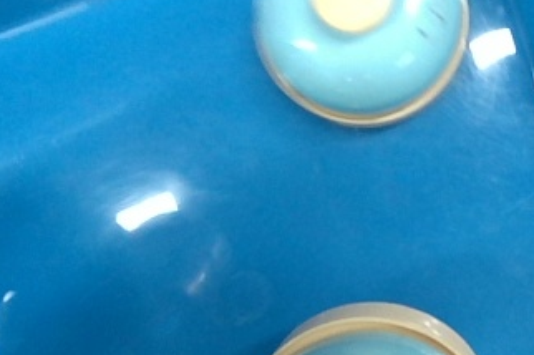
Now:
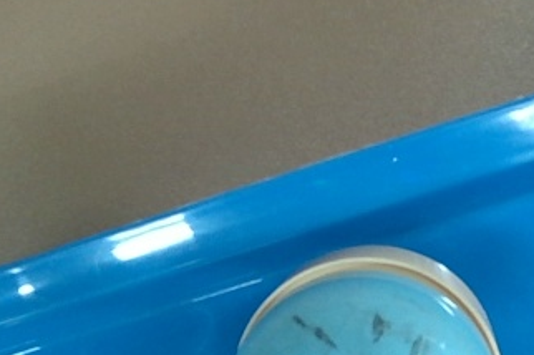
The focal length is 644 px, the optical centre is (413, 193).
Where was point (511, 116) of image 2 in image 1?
out of view
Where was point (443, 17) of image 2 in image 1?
out of view
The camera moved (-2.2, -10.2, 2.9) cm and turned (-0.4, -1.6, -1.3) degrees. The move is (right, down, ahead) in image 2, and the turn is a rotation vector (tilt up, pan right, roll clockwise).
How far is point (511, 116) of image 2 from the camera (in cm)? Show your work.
Match in image 1: out of view, so can't triangulate
Depth by eye ≈ 14.6 cm
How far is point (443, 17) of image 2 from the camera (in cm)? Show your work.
Match in image 1: out of view, so can't triangulate
Depth by eye ≈ 17.8 cm
